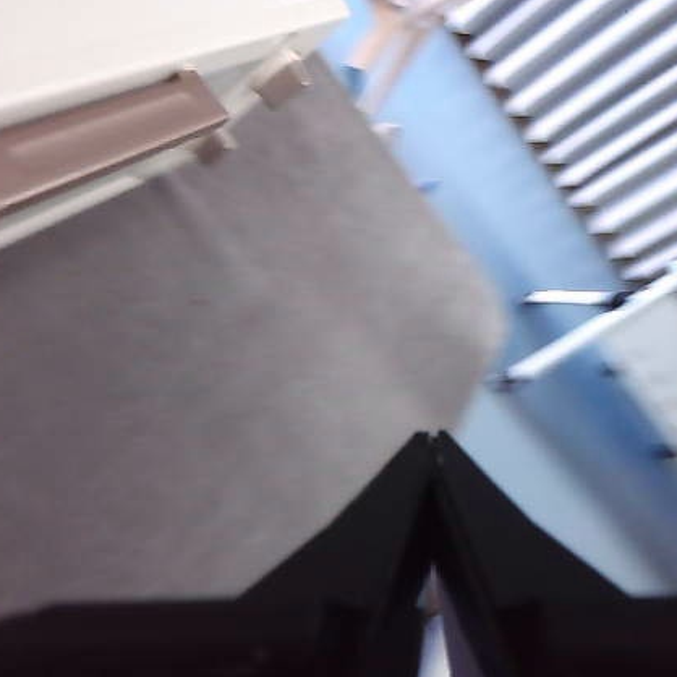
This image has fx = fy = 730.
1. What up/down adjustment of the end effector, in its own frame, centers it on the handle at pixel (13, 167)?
Up by 27 mm
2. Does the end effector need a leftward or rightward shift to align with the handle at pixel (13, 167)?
Left
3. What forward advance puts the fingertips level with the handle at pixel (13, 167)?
147 mm
